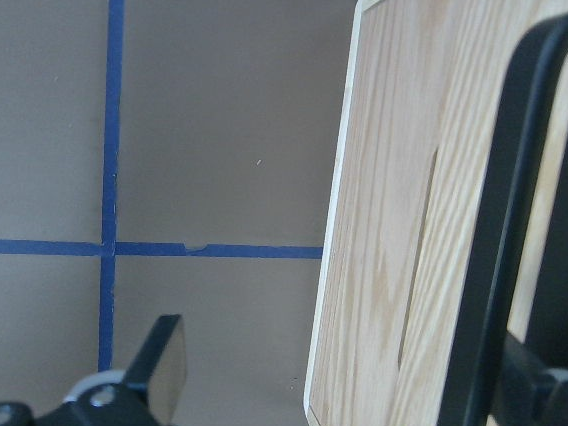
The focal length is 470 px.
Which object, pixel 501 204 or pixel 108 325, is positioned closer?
pixel 501 204

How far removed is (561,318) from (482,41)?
119 millimetres

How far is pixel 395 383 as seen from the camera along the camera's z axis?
0.24 m

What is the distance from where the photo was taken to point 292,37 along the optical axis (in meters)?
0.34

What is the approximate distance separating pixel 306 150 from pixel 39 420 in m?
0.28

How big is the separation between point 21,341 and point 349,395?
23.5 cm

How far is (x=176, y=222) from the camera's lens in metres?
0.35

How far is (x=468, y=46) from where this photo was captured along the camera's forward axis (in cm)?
20.8

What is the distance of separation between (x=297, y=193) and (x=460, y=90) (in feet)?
0.57

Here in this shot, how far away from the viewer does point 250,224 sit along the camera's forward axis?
0.36 m

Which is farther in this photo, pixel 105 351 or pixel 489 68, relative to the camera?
pixel 105 351

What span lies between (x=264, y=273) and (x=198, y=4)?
20.2cm

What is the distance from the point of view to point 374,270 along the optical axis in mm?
281

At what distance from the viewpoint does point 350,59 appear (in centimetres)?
35.1

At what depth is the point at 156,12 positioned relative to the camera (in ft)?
1.05

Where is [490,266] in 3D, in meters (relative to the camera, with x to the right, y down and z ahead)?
(0.050, 0.013, 0.112)

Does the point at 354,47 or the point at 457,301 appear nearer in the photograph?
the point at 457,301

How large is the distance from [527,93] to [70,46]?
0.986 ft

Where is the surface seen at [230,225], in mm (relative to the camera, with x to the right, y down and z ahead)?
(-41, 10, 357)

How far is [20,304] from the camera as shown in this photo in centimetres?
33.3

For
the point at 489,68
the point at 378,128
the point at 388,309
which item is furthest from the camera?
the point at 378,128

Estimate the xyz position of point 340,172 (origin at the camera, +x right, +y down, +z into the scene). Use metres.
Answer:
(0.043, -0.031, 0.354)

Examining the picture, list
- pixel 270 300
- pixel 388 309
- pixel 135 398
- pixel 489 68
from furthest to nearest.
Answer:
1. pixel 270 300
2. pixel 388 309
3. pixel 489 68
4. pixel 135 398
